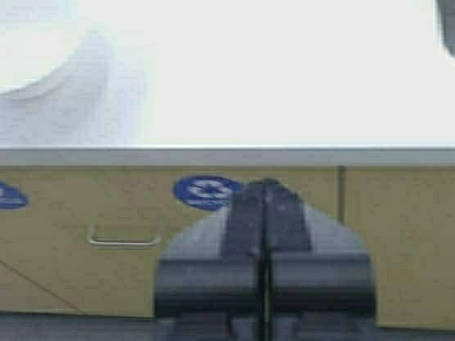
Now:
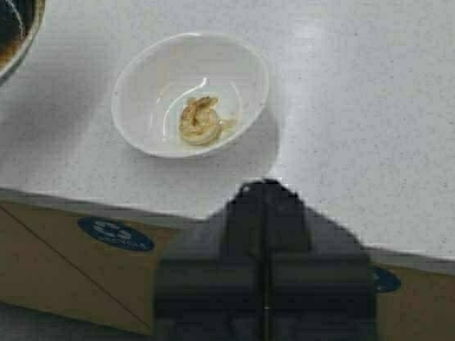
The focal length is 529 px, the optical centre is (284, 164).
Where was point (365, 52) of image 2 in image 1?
out of view
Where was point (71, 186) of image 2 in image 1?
out of view
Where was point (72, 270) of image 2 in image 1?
out of view
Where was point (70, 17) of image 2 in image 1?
out of view
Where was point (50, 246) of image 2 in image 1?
out of view
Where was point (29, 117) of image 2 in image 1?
out of view
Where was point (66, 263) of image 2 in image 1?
out of view
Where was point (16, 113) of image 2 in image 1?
out of view
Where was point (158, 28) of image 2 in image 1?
out of view
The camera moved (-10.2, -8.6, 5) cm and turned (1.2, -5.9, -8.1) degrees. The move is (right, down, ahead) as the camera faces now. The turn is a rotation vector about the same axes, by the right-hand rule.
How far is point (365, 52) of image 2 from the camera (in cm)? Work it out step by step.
Match in image 1: out of view, so can't triangulate
Depth ≈ 51.4 cm
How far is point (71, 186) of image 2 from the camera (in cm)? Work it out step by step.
Match in image 1: out of view, so can't triangulate
Depth ≈ 47.3 cm
